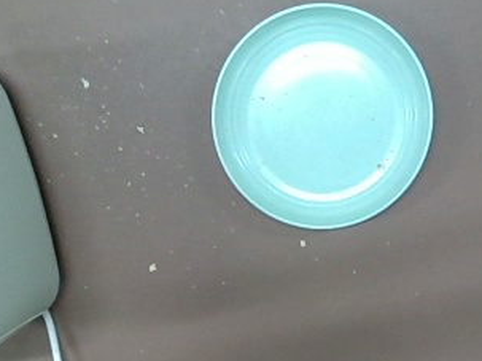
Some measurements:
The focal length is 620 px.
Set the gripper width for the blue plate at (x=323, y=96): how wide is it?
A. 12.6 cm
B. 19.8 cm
B.

